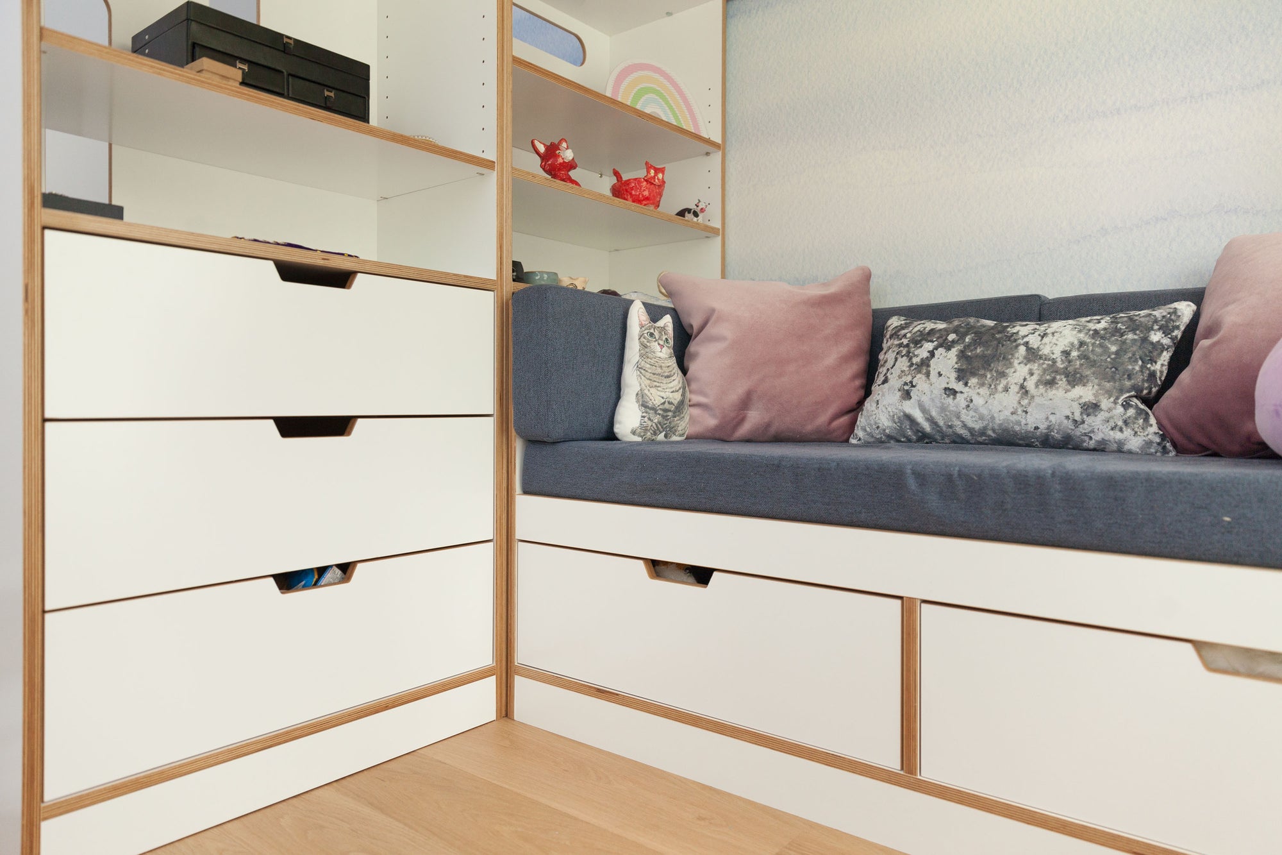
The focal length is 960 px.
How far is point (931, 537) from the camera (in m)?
1.263
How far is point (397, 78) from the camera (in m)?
1.951
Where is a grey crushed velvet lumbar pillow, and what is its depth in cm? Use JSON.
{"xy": [1024, 383], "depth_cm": 151.2}
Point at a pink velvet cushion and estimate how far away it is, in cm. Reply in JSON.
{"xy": [774, 357], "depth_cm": 178.5}
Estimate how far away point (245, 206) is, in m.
1.797
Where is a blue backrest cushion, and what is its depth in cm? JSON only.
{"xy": [572, 361], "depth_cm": 166.1}
